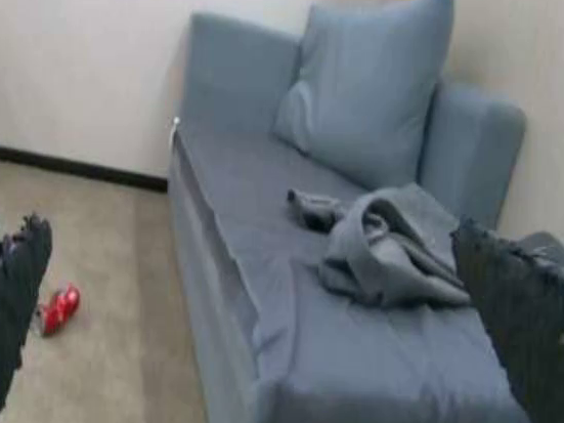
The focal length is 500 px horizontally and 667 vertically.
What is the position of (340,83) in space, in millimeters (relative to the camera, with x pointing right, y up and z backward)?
(178, 303, -1627)

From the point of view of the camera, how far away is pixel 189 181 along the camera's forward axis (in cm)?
127.7

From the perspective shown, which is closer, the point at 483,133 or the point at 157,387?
the point at 157,387

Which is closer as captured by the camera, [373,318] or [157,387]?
[373,318]

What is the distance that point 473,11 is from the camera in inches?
62.39

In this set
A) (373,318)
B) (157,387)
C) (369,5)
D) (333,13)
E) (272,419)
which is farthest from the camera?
(369,5)

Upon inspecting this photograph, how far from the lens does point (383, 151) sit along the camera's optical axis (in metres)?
1.495

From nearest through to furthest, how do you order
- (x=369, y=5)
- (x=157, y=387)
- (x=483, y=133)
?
(x=157, y=387), (x=483, y=133), (x=369, y=5)

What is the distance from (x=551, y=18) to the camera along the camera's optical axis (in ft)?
4.328

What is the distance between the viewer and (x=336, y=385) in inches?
24.36

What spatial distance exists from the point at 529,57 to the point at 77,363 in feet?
4.055

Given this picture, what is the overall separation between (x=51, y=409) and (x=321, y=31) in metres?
1.303

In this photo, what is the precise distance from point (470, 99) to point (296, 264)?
0.757 metres

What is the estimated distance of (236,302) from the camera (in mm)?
763

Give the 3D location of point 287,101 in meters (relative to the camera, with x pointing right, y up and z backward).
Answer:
(0.012, 0.296, -1.829)

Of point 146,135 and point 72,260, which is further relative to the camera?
point 146,135

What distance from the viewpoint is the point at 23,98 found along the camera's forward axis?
1746 millimetres

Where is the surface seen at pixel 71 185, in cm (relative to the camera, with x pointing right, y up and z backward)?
(-78.9, 7.2, -177.2)

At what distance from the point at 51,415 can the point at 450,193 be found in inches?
41.45

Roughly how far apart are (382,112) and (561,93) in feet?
1.416

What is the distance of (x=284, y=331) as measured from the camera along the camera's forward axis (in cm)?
65.6

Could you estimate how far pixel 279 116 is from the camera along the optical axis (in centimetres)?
185.0

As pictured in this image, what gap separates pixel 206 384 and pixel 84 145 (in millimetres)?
1161
